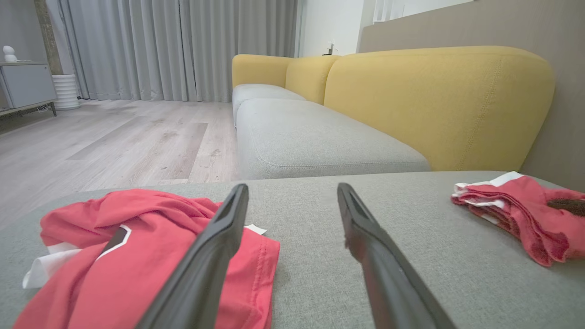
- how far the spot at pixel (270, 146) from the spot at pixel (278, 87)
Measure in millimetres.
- around 1763 millimetres
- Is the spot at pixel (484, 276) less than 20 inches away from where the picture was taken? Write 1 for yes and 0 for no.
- 1
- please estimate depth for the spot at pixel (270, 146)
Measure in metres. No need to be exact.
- around 0.64 metres
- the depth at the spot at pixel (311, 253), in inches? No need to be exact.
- around 9 inches
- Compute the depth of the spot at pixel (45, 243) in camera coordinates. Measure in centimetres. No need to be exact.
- around 18 centimetres
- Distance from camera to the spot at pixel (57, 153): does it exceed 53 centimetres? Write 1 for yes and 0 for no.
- 1
